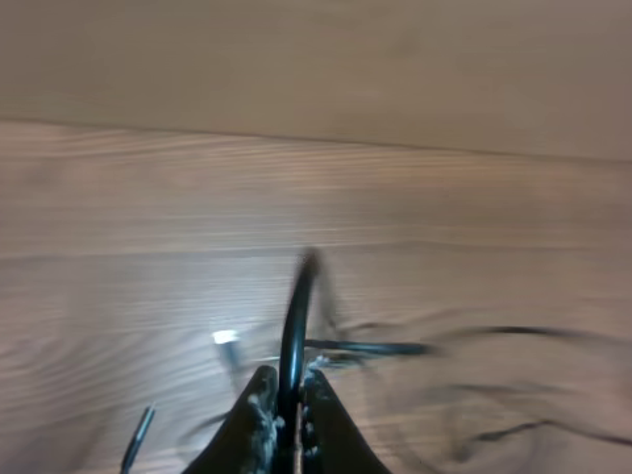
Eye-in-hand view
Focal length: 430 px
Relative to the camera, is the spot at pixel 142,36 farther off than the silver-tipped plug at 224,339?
No
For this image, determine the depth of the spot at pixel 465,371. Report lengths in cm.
About 58.0 cm
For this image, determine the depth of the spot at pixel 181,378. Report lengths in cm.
About 45.3 cm
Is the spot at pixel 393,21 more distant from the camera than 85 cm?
No
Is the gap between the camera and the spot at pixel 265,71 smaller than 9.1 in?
No
